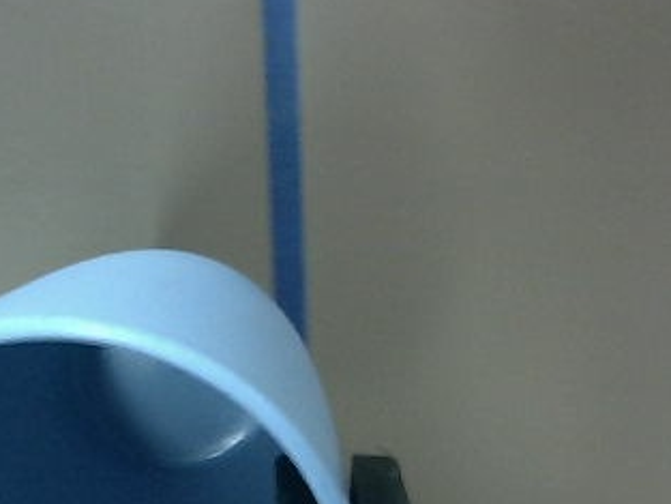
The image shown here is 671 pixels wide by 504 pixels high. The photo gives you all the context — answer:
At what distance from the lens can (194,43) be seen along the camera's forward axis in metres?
0.286

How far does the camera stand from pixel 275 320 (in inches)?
9.31

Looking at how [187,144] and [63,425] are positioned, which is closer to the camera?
[63,425]

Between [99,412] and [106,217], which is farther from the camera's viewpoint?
[106,217]

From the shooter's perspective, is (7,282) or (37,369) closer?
(37,369)

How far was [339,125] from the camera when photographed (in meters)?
0.292

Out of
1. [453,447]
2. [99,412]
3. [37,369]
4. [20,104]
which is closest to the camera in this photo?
[37,369]

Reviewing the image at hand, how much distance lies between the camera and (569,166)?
300 mm

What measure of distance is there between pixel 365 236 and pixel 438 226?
22 mm

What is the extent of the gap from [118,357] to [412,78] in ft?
0.385

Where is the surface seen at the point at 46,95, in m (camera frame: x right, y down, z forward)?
(-0.083, -0.045, 0.283)

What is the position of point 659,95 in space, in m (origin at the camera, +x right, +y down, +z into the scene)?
(0.094, -0.045, 0.300)

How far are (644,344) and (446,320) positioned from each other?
0.060 metres

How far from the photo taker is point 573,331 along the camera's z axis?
0.998 feet

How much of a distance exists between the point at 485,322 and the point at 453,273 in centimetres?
1.8

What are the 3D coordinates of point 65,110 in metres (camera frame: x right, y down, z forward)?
(-0.077, -0.041, 0.284)

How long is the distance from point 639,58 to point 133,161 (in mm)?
150

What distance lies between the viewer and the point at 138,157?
287 millimetres

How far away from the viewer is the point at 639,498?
1.019ft

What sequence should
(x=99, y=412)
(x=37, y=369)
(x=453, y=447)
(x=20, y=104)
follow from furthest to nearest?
1. (x=453, y=447)
2. (x=20, y=104)
3. (x=99, y=412)
4. (x=37, y=369)

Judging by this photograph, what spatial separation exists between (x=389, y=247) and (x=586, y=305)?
0.062 m

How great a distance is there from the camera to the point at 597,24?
297mm

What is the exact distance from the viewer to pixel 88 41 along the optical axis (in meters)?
0.283
